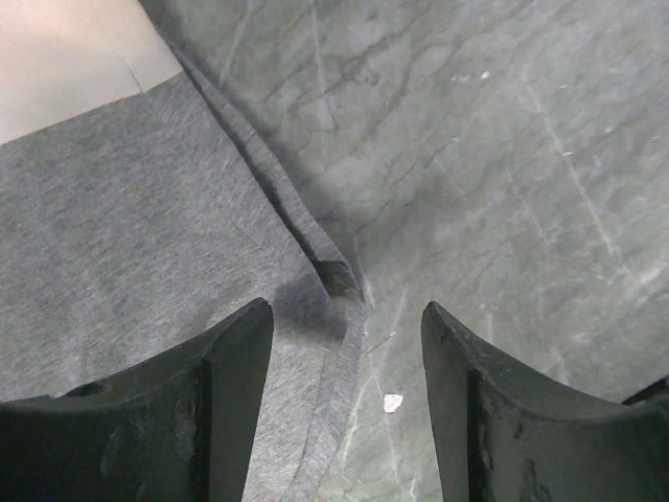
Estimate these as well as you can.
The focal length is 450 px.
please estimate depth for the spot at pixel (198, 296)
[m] Depth: 0.178 m.
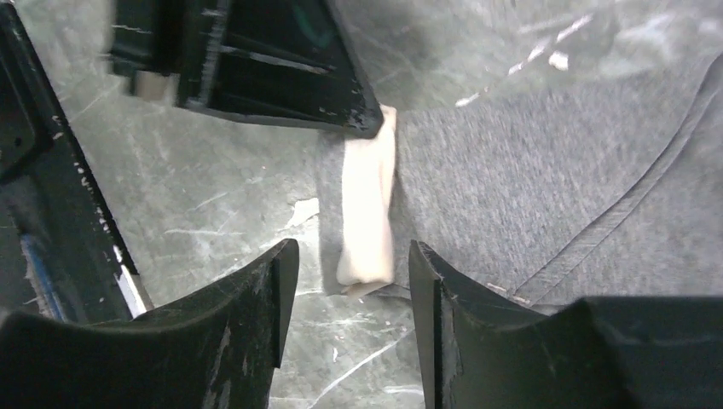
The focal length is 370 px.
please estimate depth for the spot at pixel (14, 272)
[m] Depth: 0.247 m.
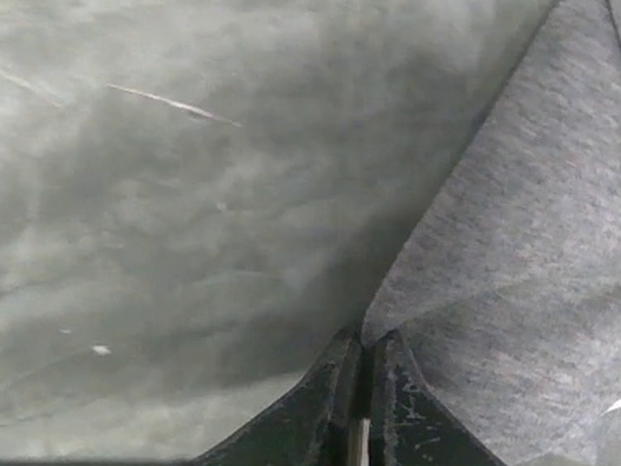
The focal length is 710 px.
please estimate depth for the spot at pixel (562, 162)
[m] Depth: 0.137 m.
